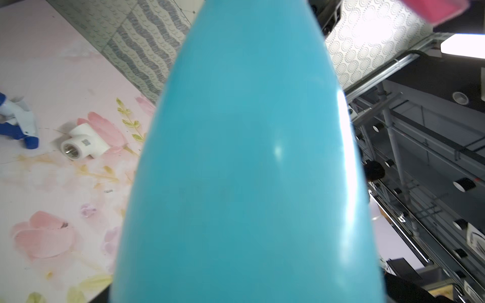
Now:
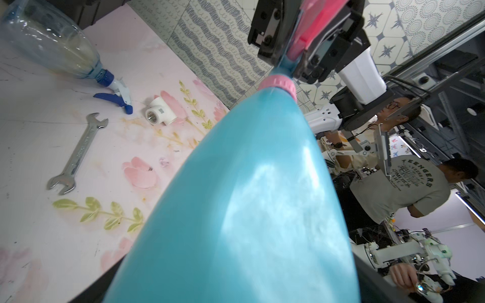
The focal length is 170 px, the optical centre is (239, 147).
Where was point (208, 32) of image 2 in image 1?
[155, 45]
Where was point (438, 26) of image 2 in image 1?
[357, 70]
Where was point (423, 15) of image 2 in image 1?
[347, 60]
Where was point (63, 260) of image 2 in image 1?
out of view
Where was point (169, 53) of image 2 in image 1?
[103, 64]
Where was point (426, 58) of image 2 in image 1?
[350, 94]
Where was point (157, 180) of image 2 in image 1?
[76, 239]
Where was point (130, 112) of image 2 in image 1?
[34, 146]
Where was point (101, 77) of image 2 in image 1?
out of view
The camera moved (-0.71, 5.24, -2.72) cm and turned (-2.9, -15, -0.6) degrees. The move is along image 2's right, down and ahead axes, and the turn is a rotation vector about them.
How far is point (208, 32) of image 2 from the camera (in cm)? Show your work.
Match in image 1: (155, 45)
Lens distortion: small, but non-square pixels can throw off triangulation
Estimated depth ≈ 64.6 cm
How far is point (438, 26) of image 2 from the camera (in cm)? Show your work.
Match in image 1: (357, 70)
Lens distortion: small, but non-square pixels can throw off triangulation
Estimated depth ≈ 54.4 cm
